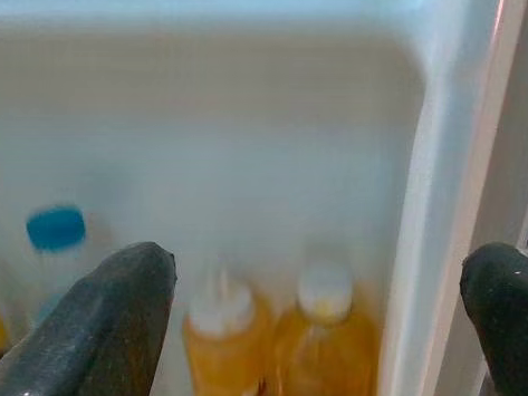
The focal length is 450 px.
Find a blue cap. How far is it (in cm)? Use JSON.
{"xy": [57, 228], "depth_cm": 25.0}
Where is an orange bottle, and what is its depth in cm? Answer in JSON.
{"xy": [325, 357], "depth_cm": 24.0}
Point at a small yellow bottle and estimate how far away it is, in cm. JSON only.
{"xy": [228, 320], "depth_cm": 25.7}
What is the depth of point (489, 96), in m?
0.126
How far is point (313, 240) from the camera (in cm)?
25.0
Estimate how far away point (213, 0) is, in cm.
13.8
